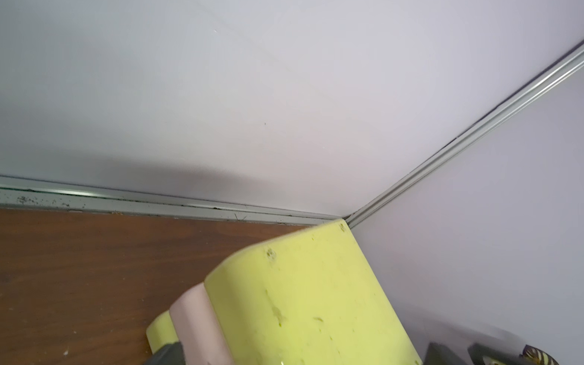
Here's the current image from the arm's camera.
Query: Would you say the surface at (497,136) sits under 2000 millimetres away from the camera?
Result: Yes.
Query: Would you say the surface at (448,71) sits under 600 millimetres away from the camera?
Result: Yes.
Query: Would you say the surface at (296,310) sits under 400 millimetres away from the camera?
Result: Yes.
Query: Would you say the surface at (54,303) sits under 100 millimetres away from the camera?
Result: No.
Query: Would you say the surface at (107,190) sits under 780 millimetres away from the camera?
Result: Yes.
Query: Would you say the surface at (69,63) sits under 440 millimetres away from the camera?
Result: Yes.
